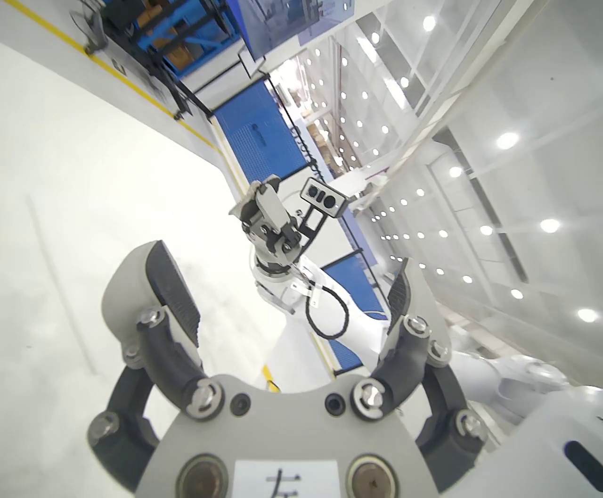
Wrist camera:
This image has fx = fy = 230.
**Tell me how far into the scene pixel <206, 28> sits, measured from the camera. Answer in m. Roughly is fine.**
2.1

**What is the direct line distance between pixel <206, 28> and pixel <536, 161> in m? Roughly is fine.**
5.0

**depth from camera for pixel <239, 159>
Answer in m. Roughly is fine.**
3.3

**How far back from the lens is pixel <536, 161> in m? Roughly is fine.**
3.3

**Can you tell how far pixel <418, 236> is from the camera in m? Roughly is fine.**
6.6

